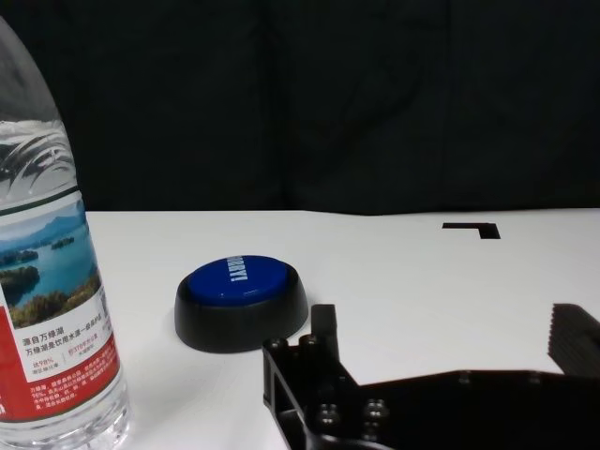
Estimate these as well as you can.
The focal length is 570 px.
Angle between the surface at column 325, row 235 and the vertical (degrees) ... 90 deg
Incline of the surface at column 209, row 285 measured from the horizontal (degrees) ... 13 deg
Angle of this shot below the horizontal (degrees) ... 19 deg
